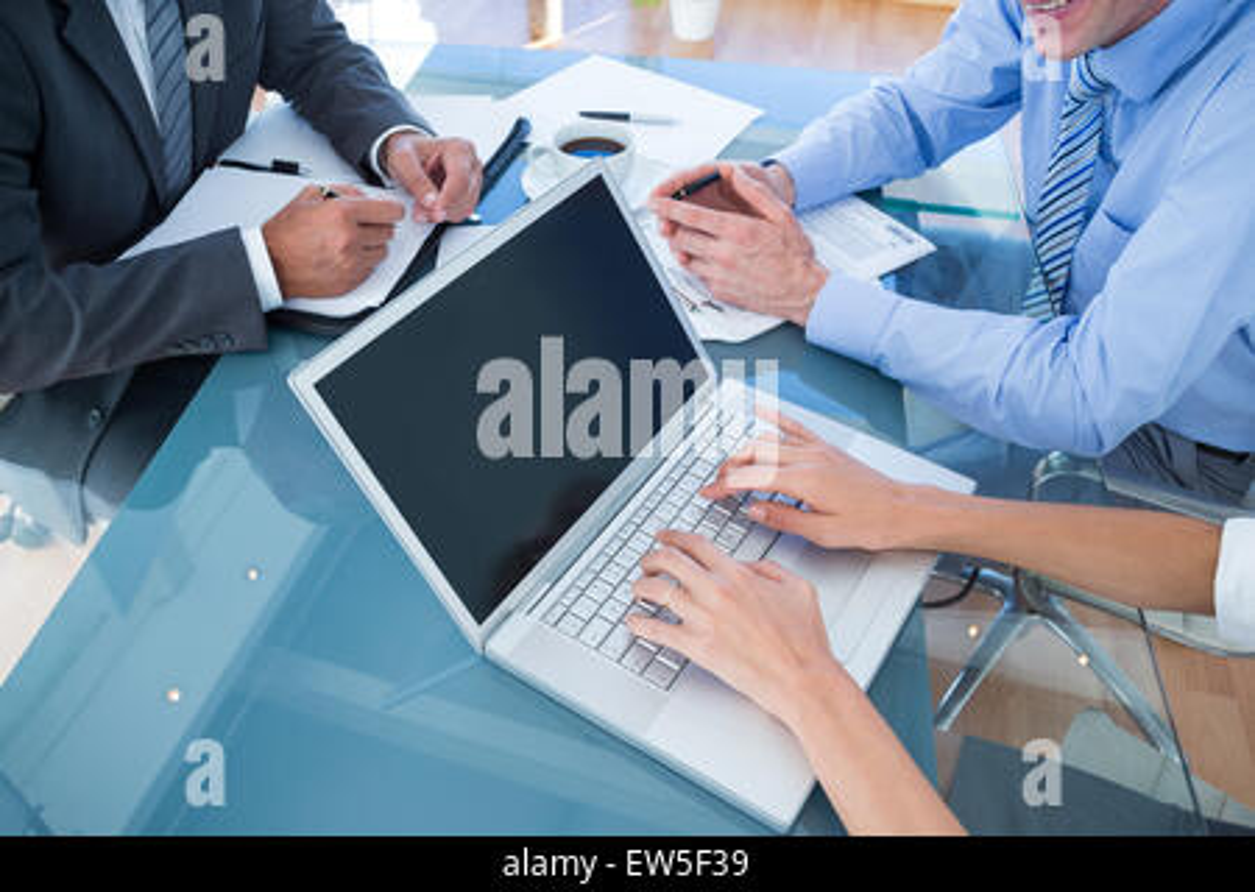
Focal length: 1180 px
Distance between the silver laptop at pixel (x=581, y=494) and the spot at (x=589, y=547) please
The vector from the silver laptop at pixel (x=581, y=494) to the spot at (x=589, y=547) has a length of 3.6 cm.
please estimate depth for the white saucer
Seen from the camera, the white saucer lies at a depth of 103.8 cm.
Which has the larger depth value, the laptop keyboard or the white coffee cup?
Of the two, the laptop keyboard and the white coffee cup, the farther is the white coffee cup.
